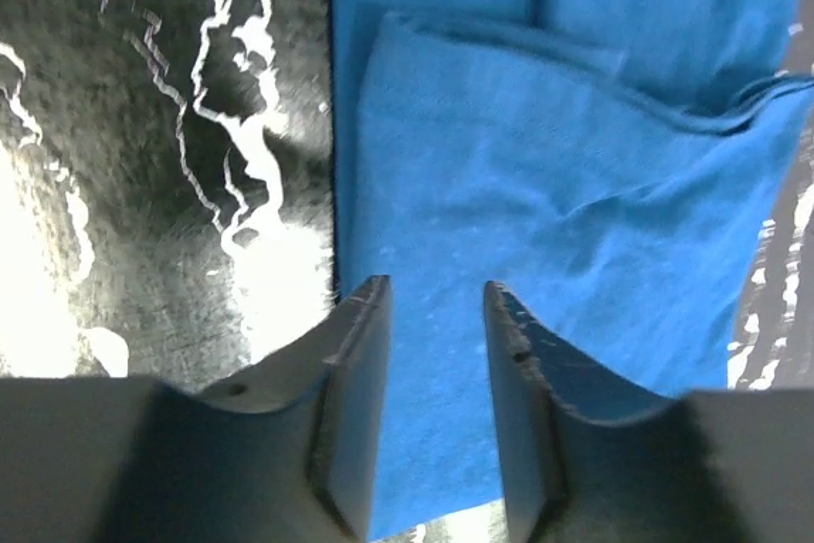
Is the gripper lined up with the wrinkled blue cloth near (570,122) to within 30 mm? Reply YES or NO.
NO.
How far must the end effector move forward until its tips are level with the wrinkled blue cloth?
80 mm.
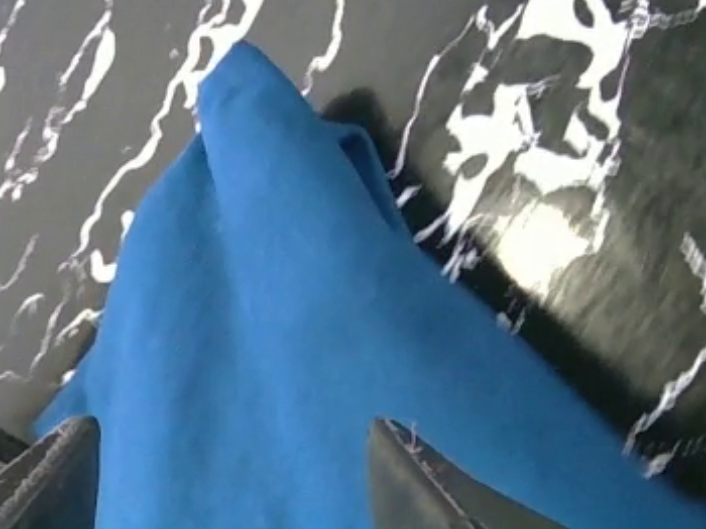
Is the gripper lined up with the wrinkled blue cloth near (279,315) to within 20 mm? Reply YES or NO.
NO.
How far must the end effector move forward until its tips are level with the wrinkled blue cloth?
57 mm.
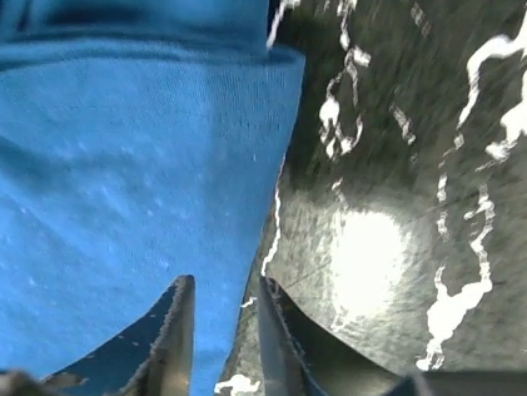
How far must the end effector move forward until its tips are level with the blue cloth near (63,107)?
43 mm.
